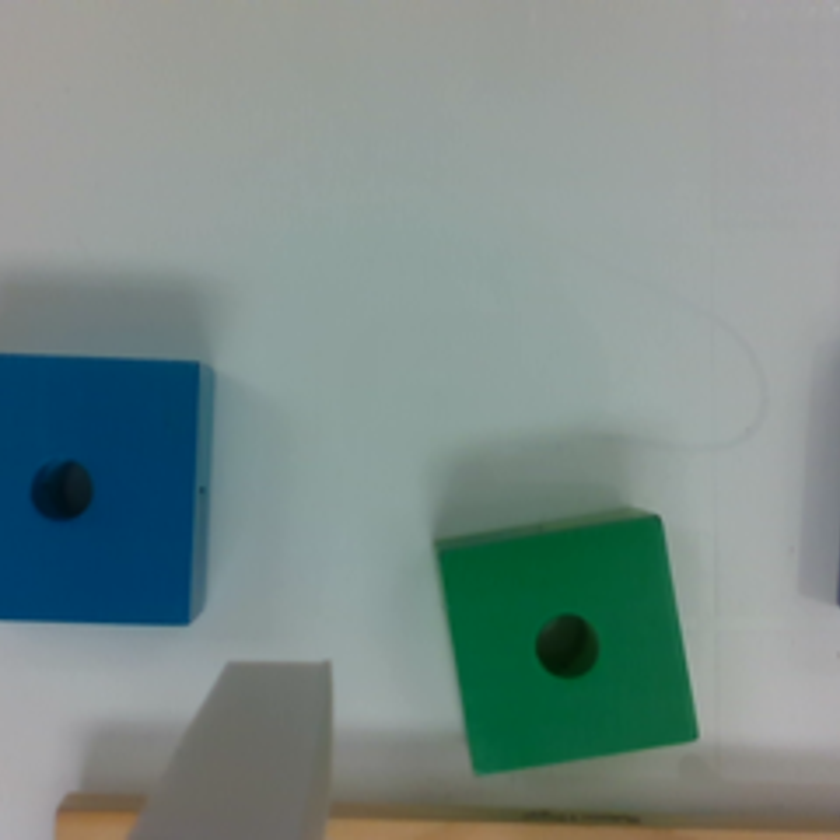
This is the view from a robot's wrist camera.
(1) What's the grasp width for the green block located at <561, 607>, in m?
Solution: Maybe 0.058 m.
